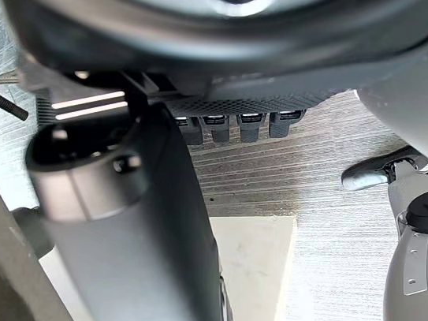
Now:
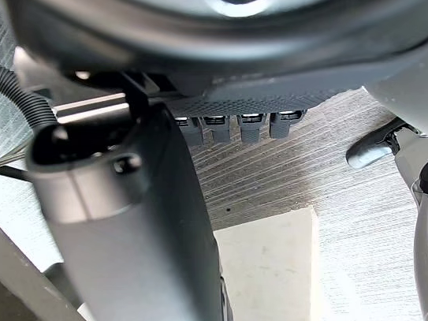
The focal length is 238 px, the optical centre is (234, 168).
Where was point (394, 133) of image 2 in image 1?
[394, 164]
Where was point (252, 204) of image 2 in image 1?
[237, 200]
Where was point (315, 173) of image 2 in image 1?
[308, 184]
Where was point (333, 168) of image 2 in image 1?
[325, 184]
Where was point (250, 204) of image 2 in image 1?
[235, 199]
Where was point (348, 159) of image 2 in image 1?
[343, 179]
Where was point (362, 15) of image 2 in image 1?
on the gripper
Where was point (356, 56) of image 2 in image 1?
on the gripper
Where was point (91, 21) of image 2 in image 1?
on the gripper
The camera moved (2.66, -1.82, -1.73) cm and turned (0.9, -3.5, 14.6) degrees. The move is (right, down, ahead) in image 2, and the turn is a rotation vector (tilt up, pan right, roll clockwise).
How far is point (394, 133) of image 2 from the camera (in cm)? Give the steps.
Match in image 1: (394, 164)
Lens distortion: small
With the camera's turn undone = (394, 164) rotated by (-0.9, 3.5, -14.6) degrees = (410, 124)
Parallax in x = 410 - 394 = 16 px
Pixels from centre = 410 - 234 = 176 px
Depth = (focal length · move right - pixels from centre · move ahead) / parallax = (238 · 2.66 - 176 · (-1.73)) / 16 = (633.08 - (-304.48)) / 16 = 937.56 / 16 = 58.6 cm
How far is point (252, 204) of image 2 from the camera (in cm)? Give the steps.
Match in image 1: (237, 200)
Lens distortion: small
With the camera's turn undone = (237, 200) rotated by (-0.9, 3.5, -14.6) degrees = (260, 200)
Parallax in x = 260 - 252 = 8 px, too small to triangulate
Estimated depth ≈ 90.6 cm
